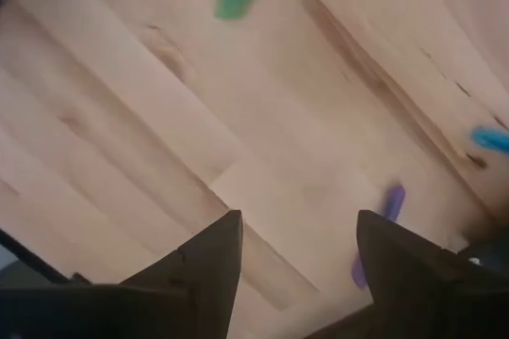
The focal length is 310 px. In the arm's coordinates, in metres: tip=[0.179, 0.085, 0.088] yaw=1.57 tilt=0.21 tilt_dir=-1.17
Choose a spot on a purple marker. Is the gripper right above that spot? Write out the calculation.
Purple marker: pixel (396, 193)
Spot straight below the gripper: (320, 134)
Gap right in the image ≈ 0.054 m
Gap up in the image ≈ -0.039 m
Image right, in the arm's axes = (cos(yaw), sin(yaw)) = (cos(1.57), sin(1.57)) = (0.001, 1.000)
Image up, in the arm's axes = (-sin(yaw), cos(yaw)) = (-1.000, 0.001)
Move = gap right × image right + gap up × image up = 0.054 × (0.001, 1.000) + (-0.039) × (-1.000, 0.001) = (0.039, 0.054) m
Goal = tip + move = (0.179, 0.085) + (0.039, 0.054) = (0.218, 0.139) m
Distance to move = √(0.039² + 0.054²) = 0.067 m
Lined up (within 0.02 m)? 0.067 ≥ 0.02, so no
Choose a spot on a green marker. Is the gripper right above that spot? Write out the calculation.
Green marker: pixel (224, 13)
Spot straight below the gripper: (320, 134)
Gap right in the image ≈ -0.059 m
Gap up in the image ≈ 0.071 m
Image right, in the arm's axes = (cos(yaw), sin(yaw)) = (cos(1.57), sin(1.57)) = (0.001, 1.000)
Image up, in the arm's axes = (-sin(yaw), cos(yaw)) = (-1.000, 0.001)
Move = gap right × image right + gap up × image up = -0.059 × (0.001, 1.000) + 0.071 × (-1.000, 0.001) = (-0.071, -0.059) m
Goal = tip + move = (0.179, 0.085) + (-0.071, -0.059) = (0.108, 0.026) m
Distance to move = √((-0.071)² + (-0.059)²) = 0.092 m
Lined up (within 0.02 m)? 0.092 ≥ 0.02, so no
